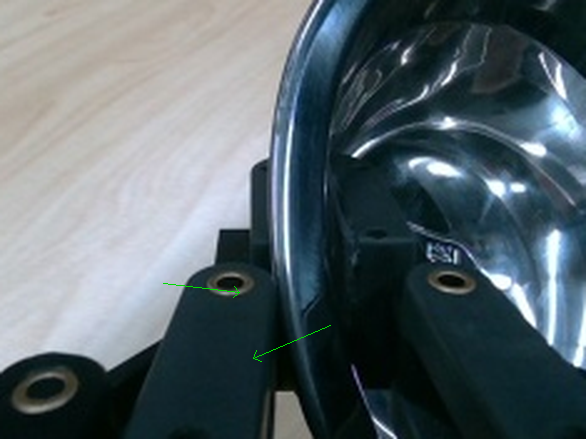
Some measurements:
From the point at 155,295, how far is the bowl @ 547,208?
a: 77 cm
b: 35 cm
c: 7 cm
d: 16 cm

d: 16 cm

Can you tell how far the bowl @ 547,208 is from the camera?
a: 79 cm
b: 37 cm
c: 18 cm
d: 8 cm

c: 18 cm

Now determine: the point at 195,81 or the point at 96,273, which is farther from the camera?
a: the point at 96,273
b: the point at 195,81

b: the point at 195,81

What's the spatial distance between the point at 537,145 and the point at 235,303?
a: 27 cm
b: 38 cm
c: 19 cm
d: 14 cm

d: 14 cm

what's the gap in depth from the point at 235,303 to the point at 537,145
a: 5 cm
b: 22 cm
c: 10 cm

c: 10 cm

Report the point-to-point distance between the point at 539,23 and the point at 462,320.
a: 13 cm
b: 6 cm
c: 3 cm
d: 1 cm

a: 13 cm

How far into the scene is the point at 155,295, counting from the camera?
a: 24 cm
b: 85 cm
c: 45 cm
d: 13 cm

a: 24 cm

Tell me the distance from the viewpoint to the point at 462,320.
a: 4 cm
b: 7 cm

b: 7 cm

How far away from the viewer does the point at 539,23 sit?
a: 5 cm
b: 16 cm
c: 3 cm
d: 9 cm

b: 16 cm

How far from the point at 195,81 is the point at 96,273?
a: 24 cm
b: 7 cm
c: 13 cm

c: 13 cm

